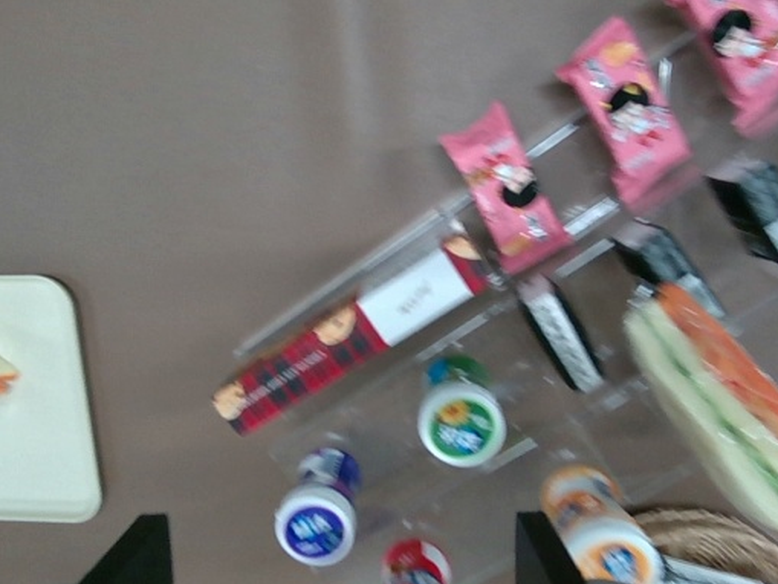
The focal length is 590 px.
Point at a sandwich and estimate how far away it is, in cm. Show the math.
Position in the image: (774, 467)
Endpoints: (692, 448), (769, 378)
Size in pixels = sqrt((769 - 692)^2 + (448 - 378)^2) = 104 px
Real size ≈ 5.9 cm
Distance from the camera = focal length * real size / size in pixels = 590 * 5.9 / 104 = 33.5 cm
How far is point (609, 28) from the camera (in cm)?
43.3
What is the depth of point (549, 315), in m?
0.397
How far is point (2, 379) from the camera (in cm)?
59.4
